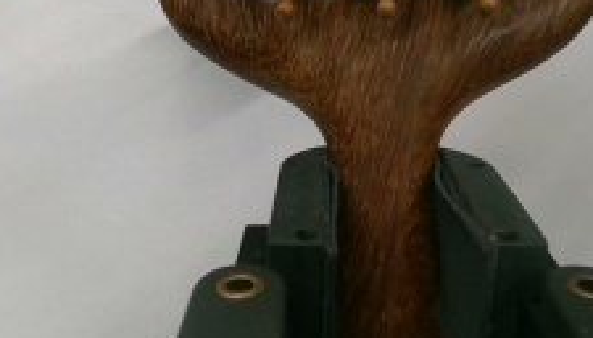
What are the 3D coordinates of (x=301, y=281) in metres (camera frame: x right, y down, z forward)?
(0.001, 0.013, 0.068)

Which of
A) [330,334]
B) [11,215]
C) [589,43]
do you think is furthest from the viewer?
[589,43]

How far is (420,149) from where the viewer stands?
0.269ft

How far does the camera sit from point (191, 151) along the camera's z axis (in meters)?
0.251

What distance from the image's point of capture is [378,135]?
3.20 inches

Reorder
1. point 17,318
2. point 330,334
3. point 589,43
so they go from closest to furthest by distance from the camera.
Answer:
point 330,334
point 17,318
point 589,43

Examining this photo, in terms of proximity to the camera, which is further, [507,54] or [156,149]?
[156,149]

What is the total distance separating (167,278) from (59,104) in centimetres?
12.7

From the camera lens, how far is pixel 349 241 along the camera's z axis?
3.22 inches

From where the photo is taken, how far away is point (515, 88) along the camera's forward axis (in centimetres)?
26.0

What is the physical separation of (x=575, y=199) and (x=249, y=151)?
0.434ft

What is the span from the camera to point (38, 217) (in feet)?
0.762

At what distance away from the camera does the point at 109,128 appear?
0.877ft

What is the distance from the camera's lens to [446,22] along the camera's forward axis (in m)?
0.080

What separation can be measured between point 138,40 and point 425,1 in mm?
266

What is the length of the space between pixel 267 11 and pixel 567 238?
16.3 cm

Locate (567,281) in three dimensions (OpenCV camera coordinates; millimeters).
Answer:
(30, 12, 62)

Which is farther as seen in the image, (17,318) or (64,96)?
(64,96)

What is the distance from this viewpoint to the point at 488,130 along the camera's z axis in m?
0.242

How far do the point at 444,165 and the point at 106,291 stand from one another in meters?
0.154

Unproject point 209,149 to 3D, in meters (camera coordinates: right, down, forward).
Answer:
(-0.037, -0.009, 0.251)
